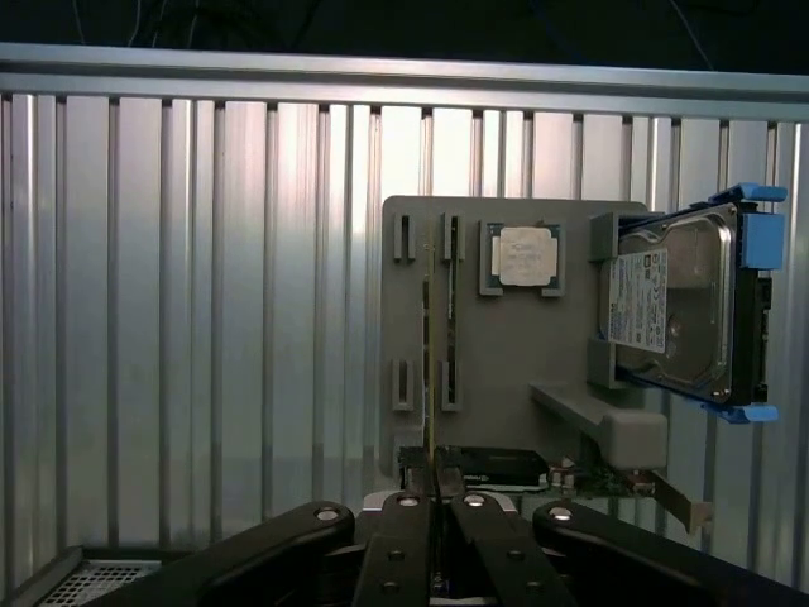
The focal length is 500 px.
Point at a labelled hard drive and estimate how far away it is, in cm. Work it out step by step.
Location: (680, 306)
Opposite edges: (685, 211), (685, 393)
Size in pixels = 393 - 211 = 182 px
Real size ≈ 10.2 cm
Depth = focal length × real size / size in pixels = 500 × 10.2 / 182 = 28.0 cm
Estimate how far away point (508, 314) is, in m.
0.377
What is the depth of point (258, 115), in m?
0.379
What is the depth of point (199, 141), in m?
0.377
